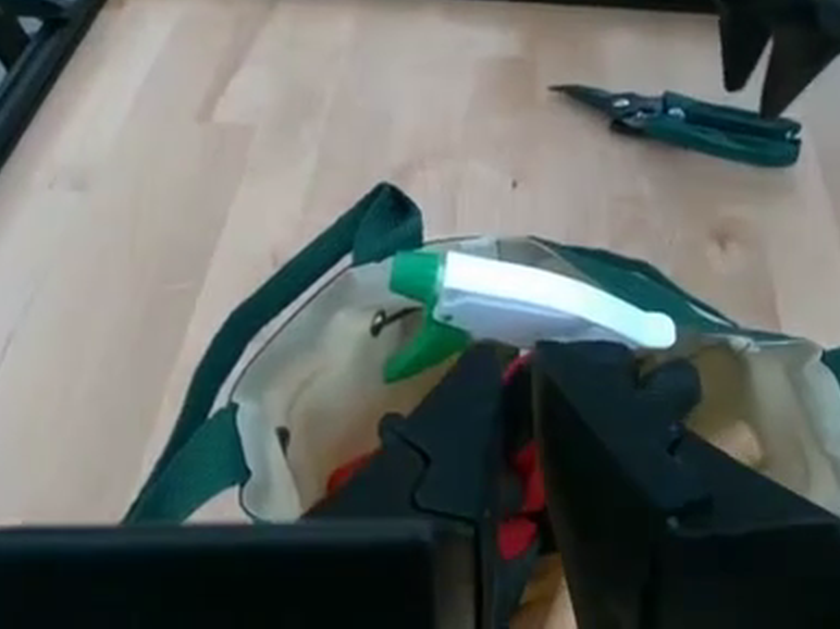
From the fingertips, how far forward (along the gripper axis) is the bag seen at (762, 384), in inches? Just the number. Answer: 4.4
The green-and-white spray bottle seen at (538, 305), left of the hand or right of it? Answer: right
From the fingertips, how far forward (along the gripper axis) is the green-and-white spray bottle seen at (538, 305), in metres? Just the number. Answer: 0.101
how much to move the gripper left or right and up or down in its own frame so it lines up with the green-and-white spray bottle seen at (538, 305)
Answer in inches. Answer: right 0.7; down 1.4
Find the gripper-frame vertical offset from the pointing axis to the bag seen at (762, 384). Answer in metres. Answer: down 0.071
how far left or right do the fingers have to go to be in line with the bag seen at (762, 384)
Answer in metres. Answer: right 0.097
